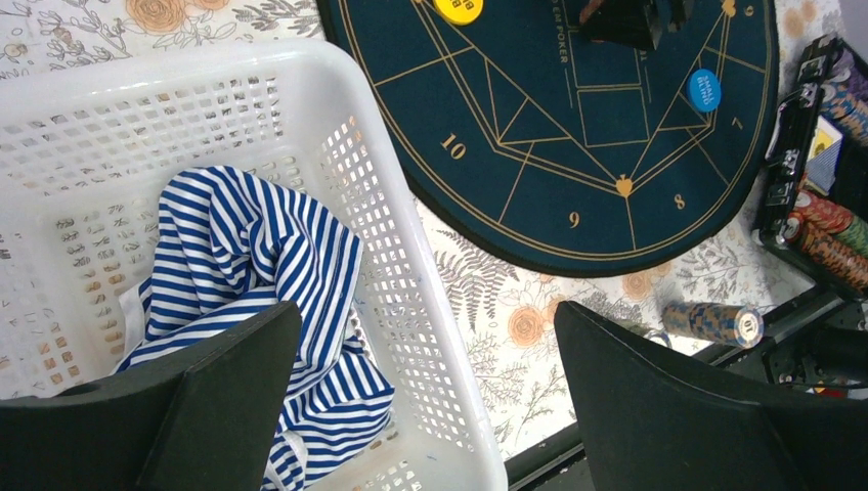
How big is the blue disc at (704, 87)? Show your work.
True size ≈ 5.2 cm
Endpoints: (704, 69), (704, 112)
Size in pixels = 112 - 69 = 43 px
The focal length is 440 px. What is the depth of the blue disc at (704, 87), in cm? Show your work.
Distance from the camera = focal length · true size / size in pixels = 440 · 5.2 / 43 = 53.2 cm
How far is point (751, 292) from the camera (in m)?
0.55
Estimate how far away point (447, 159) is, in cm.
40.6
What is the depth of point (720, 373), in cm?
8.4
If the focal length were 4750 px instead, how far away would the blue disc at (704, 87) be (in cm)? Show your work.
Distance from the camera = focal length · true size / size in pixels = 4750 · 5.2 / 43 = 574.4 cm
